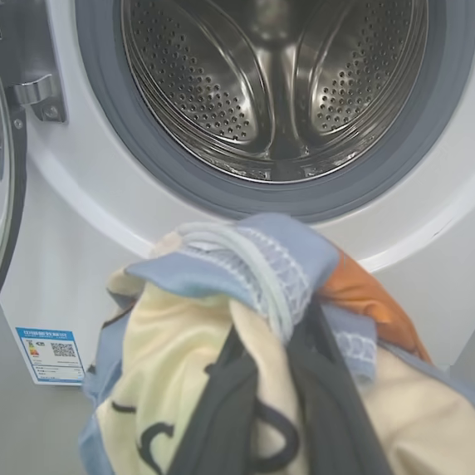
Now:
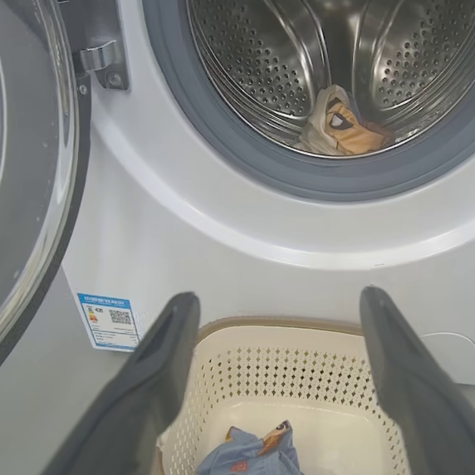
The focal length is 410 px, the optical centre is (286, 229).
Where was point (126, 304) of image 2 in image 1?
[69, 336]
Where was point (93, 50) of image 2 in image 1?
[28, 84]
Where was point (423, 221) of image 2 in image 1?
[361, 240]
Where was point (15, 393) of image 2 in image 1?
out of view
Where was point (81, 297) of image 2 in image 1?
[21, 332]
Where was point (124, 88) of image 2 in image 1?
[62, 120]
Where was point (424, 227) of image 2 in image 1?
[363, 246]
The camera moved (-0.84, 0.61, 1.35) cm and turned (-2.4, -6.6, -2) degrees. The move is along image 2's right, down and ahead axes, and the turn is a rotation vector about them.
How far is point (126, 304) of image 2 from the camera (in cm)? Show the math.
Match in image 1: (69, 336)
Lens distortion: small
With the camera's turn undone = (69, 336) rotated by (2.4, 6.6, 2) degrees = (125, 306)
Shift in y = 306 - 304 = 2 px, too small to triangulate
Depth by eye ≈ 49.3 cm
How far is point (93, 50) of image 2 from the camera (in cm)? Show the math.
Match in image 1: (28, 84)
Lens distortion: small
With the camera's turn undone = (28, 84) rotated by (2.4, 6.6, 2) degrees = (91, 66)
Shift in y = 66 - 50 = 16 px
Pixels from centre = 66 - 229 = -163 px
Depth = (focal length · move down - pixels from centre · move ahead) / shift = (410 · 0.61 - (-163) · 1.35) / 16 = (250.1 - (-220.05)) / 16 = 470.15 / 16 = 29.4 cm
